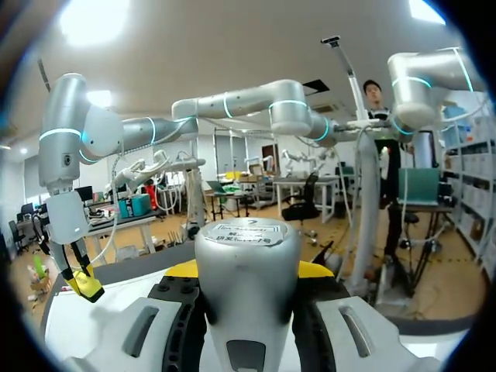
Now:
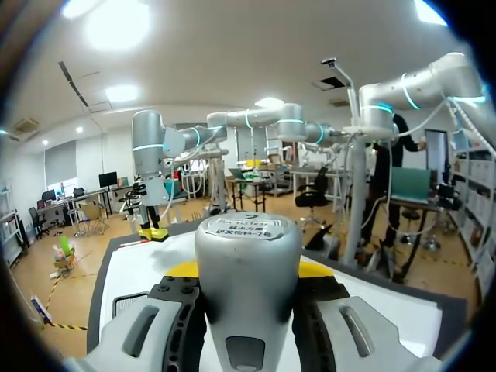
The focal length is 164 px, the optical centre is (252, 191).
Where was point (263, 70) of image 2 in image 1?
[244, 74]
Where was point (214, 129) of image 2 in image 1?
[179, 121]
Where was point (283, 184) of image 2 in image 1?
[265, 196]
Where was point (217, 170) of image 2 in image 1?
[194, 183]
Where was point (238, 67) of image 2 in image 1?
[217, 69]
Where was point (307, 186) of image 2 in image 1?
[291, 197]
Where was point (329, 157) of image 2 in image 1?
[314, 165]
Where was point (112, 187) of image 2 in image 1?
[88, 203]
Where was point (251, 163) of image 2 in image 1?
[231, 176]
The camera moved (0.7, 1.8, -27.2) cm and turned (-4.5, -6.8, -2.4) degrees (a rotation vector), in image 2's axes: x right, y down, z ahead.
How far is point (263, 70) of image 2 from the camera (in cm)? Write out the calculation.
In image 1: (244, 74)
Lens distortion: too large to triangulate
Depth ≈ 231.6 cm
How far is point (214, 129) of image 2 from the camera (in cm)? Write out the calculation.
In image 1: (179, 121)
Lens distortion: too large to triangulate
Depth ≈ 79.4 cm
